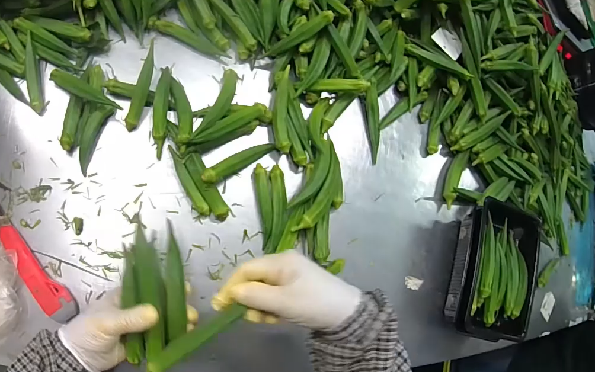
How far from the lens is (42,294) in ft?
1.070

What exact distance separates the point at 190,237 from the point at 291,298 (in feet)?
0.617

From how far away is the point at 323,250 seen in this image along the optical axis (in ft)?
1.499

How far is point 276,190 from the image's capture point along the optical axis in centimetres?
45.6

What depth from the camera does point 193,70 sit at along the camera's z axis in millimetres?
469

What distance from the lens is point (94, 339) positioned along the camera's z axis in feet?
0.851

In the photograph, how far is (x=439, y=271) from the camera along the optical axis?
0.541 meters

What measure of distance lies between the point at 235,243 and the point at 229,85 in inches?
8.06

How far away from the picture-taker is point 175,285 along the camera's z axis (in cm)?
31.8

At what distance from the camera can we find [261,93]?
1.644 feet

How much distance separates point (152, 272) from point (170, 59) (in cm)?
30.4

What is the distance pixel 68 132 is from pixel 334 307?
35.7cm

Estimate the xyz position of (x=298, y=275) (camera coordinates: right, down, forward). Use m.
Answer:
(0.002, 0.073, 0.294)

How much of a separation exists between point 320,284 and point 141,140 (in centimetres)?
28.7

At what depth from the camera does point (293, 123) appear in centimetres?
47.8

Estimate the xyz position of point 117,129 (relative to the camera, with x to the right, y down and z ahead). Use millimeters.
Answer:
(-224, -76, 417)

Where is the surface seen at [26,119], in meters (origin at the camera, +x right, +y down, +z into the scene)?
(-0.344, -0.100, 0.373)
